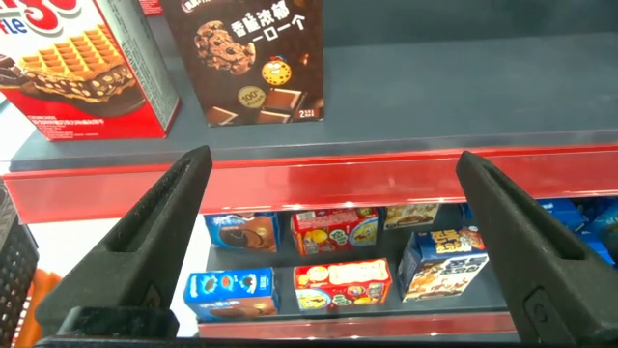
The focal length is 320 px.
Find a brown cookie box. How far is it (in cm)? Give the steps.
Location: (256, 58)
Edge pixels: (183, 63), (323, 60)
Size in the image = sqrt((323 - 183)^2 + (63 - 60)^2) = 140 px
Actual size ≈ 8.7 cm
Distance = focal length * actual size / size in the image = 320 * 8.7 / 140 = 19.9 cm
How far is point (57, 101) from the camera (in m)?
0.200
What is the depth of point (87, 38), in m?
0.173
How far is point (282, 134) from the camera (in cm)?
22.6
